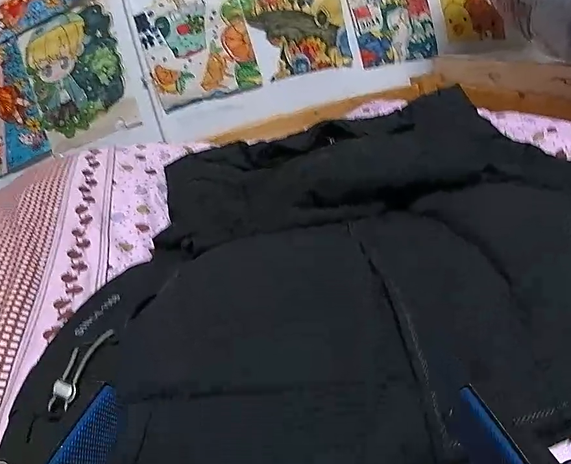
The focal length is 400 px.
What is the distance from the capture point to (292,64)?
98.0 centimetres

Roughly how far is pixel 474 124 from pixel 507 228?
15.24 inches

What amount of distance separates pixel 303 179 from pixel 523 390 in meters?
0.302

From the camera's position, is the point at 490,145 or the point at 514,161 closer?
the point at 514,161

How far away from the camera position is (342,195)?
0.374 m

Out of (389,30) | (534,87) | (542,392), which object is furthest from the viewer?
(389,30)

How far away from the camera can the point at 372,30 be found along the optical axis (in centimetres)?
98.8

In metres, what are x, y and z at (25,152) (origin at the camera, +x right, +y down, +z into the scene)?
(-0.681, -0.224, 0.878)

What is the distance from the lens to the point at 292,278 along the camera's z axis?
0.647 ft

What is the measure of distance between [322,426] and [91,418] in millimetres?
86

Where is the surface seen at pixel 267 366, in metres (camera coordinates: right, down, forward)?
(-0.007, 0.054, 0.153)

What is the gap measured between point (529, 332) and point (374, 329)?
0.234ft

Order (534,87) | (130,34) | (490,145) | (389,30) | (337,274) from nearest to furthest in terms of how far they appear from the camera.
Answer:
(337,274) < (490,145) < (534,87) < (130,34) < (389,30)

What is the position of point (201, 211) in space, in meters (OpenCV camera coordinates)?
(-0.100, -0.025, 0.469)

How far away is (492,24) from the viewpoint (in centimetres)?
104.5

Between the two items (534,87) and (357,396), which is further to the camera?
(534,87)

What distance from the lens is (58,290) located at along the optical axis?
347 millimetres

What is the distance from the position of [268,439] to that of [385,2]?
113.7cm

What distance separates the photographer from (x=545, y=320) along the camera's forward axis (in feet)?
0.498

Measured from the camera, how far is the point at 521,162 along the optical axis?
0.393 metres

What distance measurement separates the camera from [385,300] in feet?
0.570

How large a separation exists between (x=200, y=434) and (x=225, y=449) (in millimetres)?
12
